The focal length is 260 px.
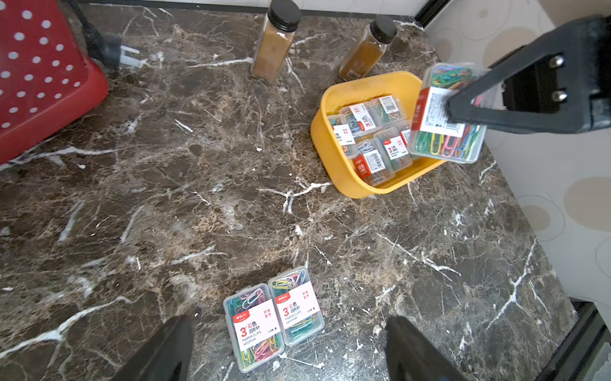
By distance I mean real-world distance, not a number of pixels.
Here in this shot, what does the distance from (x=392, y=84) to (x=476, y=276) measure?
349mm

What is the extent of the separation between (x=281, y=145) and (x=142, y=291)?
244mm

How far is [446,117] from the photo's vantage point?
8.33 inches

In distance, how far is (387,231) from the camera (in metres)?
0.42

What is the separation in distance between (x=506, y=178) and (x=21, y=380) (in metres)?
0.88

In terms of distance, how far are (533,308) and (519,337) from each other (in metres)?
0.07

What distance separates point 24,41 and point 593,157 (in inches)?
33.69

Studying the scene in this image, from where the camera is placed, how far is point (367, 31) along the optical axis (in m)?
0.41

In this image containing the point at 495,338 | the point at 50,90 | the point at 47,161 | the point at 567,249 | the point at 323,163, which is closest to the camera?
the point at 50,90

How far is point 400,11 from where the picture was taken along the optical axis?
0.67 m

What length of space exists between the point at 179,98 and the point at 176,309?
0.815 ft

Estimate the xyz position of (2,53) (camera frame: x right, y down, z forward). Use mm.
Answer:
(-227, -96, 173)

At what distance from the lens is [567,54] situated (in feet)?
0.58

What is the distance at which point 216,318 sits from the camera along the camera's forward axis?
0.924 ft

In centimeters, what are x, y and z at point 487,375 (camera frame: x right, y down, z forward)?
(27.3, 26.3, 42.0)

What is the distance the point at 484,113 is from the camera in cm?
19.9

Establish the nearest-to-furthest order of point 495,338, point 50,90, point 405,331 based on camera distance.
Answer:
point 405,331
point 50,90
point 495,338

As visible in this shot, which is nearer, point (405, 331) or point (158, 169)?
point (405, 331)

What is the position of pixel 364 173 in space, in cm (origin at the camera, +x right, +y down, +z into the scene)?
(9.0, -2.5, 41.3)

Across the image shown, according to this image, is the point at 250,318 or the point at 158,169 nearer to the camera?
the point at 250,318

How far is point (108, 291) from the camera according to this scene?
0.25 m

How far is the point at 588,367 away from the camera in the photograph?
51.4 cm
